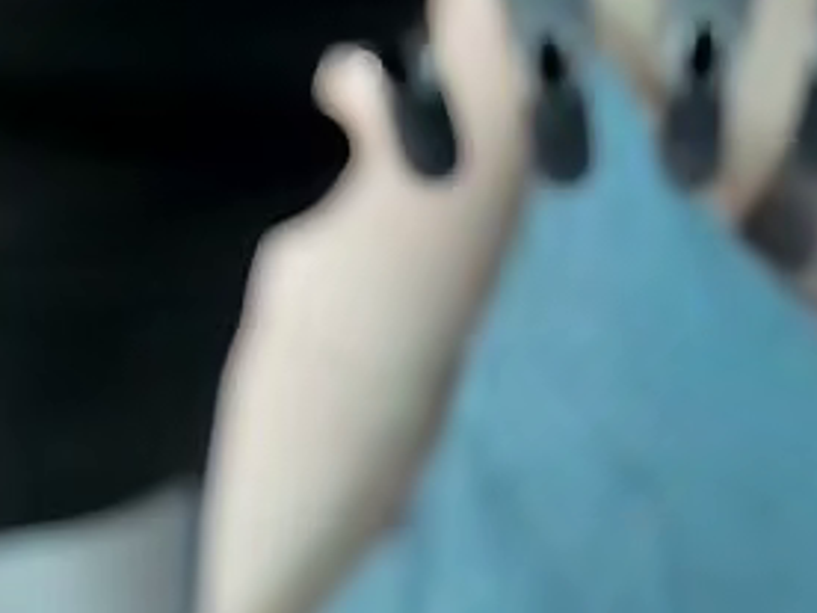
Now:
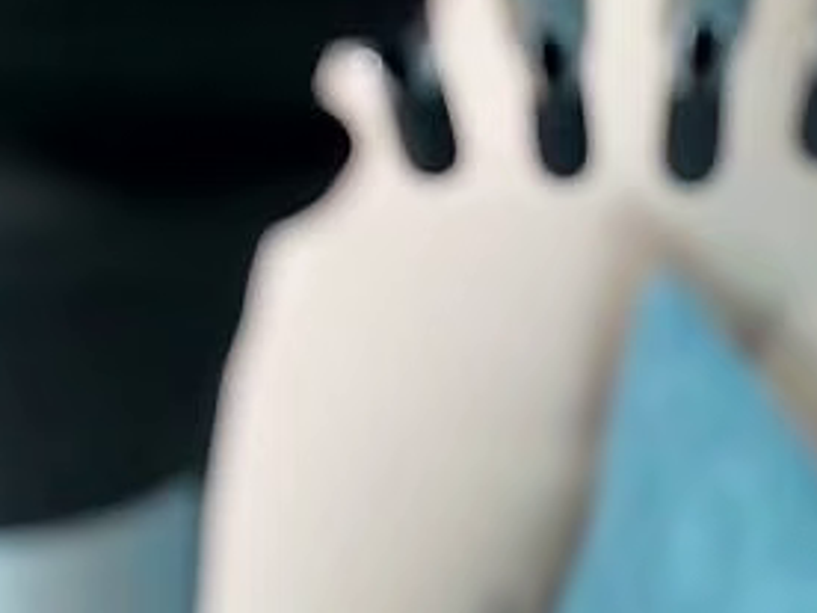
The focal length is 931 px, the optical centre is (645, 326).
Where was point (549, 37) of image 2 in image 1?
on the gripper
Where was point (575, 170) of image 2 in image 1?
on the gripper
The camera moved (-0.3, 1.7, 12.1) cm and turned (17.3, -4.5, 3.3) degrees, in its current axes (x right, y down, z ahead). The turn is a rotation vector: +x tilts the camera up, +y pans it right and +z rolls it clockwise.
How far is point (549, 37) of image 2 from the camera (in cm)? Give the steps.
In image 1: it moves with the camera, so can't triangulate
Estimated depth ≈ 12.3 cm
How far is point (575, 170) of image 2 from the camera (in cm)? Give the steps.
In image 1: it moves with the camera, so can't triangulate
Estimated depth ≈ 14.2 cm
